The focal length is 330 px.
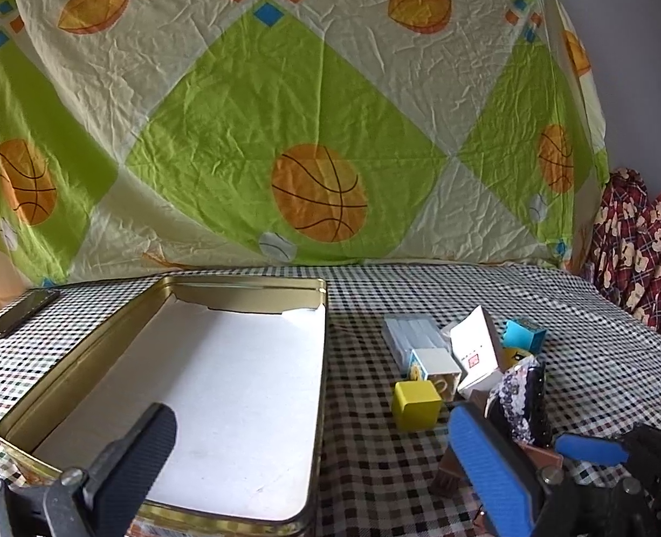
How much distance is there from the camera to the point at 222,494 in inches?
5.69

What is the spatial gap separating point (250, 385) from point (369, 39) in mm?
541

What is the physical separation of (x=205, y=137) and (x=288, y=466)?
45.1cm

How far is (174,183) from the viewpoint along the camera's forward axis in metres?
0.462

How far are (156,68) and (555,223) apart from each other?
0.838 meters

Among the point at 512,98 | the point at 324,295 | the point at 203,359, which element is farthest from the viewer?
the point at 512,98

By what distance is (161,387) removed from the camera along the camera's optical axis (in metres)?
0.232

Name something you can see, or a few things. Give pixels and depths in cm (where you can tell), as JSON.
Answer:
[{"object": "dark phone", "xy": [19, 312]}, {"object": "basketball-print sheet", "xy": [267, 105], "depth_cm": 45.2}, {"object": "white card box", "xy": [475, 353], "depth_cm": 24.9}, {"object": "gold tin box", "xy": [52, 374], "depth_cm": 16.6}]

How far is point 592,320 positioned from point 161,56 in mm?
795

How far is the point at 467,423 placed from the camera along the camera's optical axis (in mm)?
92

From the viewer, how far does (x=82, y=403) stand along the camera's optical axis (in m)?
0.193

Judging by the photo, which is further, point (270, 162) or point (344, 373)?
point (270, 162)

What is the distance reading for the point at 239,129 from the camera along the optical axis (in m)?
0.454

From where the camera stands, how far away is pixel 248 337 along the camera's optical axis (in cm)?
32.5

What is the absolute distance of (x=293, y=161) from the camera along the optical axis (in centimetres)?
49.0

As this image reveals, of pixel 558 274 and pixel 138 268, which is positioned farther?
pixel 558 274

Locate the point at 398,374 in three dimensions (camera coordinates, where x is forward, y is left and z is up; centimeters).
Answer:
(28.2, -6.2, -9.5)

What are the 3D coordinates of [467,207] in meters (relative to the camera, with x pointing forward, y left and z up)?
(0.582, -0.260, 0.121)
